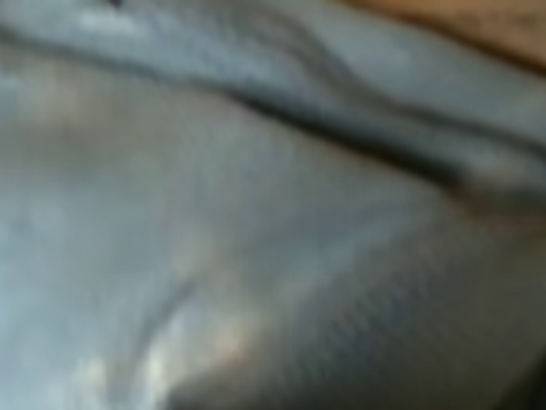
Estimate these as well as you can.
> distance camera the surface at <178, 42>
It's roughly 13.1 centimeters from the lens.
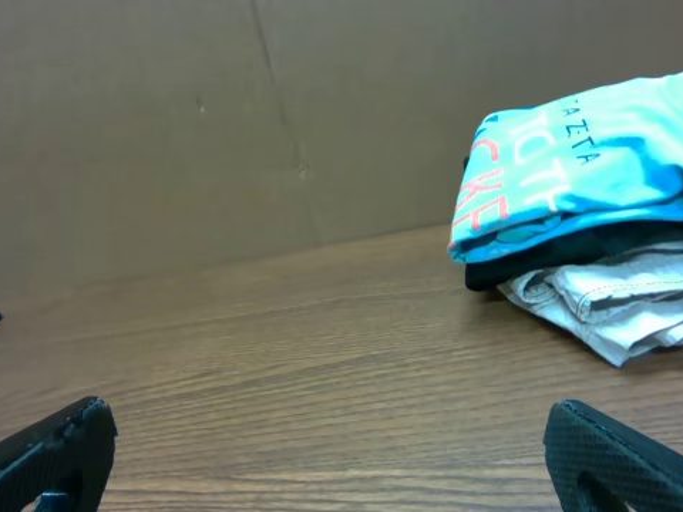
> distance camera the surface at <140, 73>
It's roughly 54.8 centimeters from the lens.
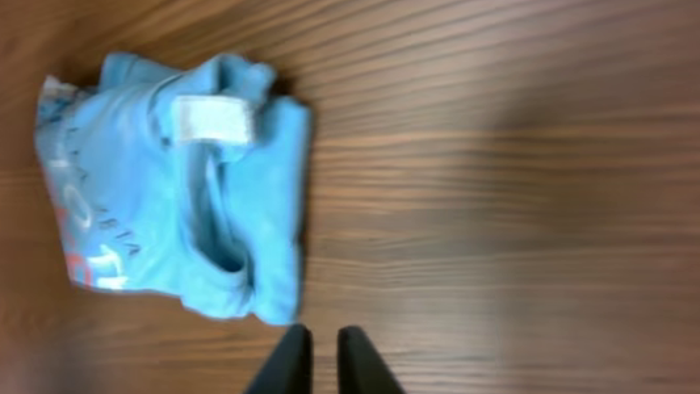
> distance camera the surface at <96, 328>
It's roughly 43.7 centimeters from the lens.
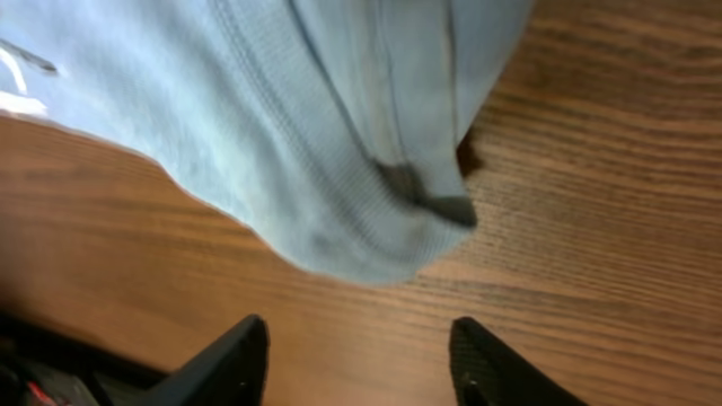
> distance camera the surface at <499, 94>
It's roughly 11.4 centimeters from the lens.
